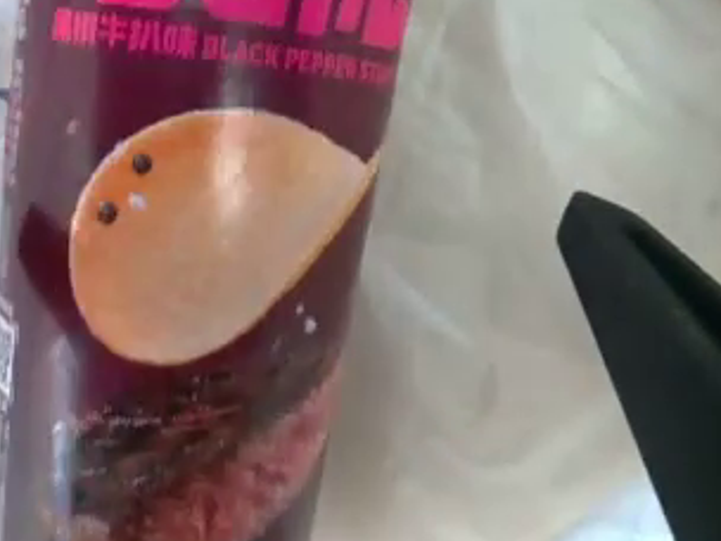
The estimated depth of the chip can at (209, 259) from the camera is 4 inches.
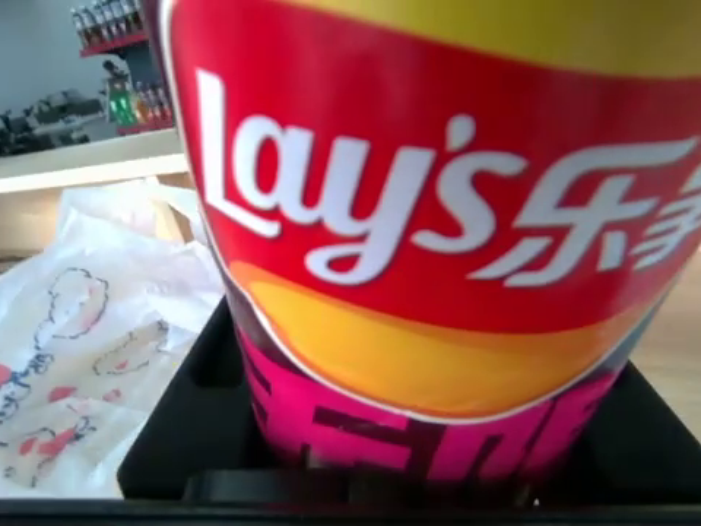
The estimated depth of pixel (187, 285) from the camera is 19 inches.
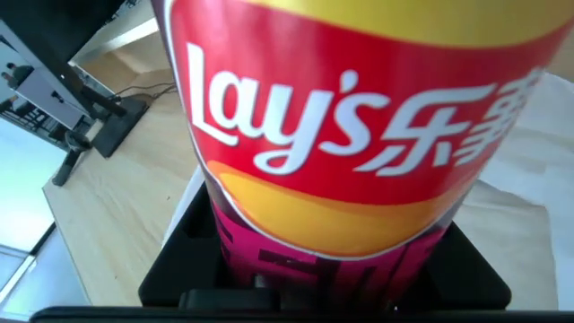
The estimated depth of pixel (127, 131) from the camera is 28 inches.
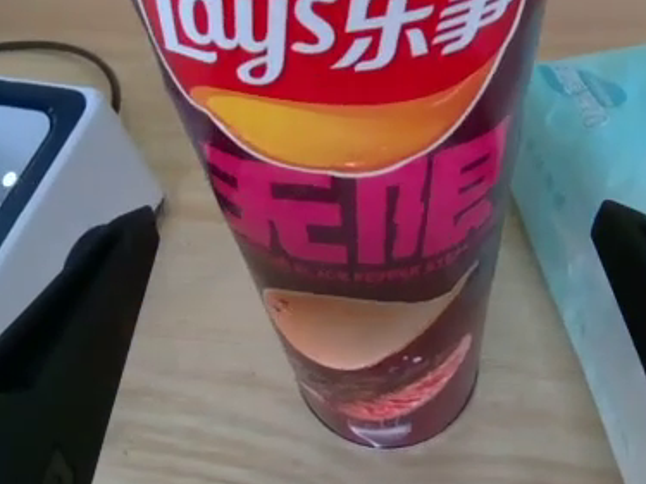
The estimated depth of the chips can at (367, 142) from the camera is 3 inches.
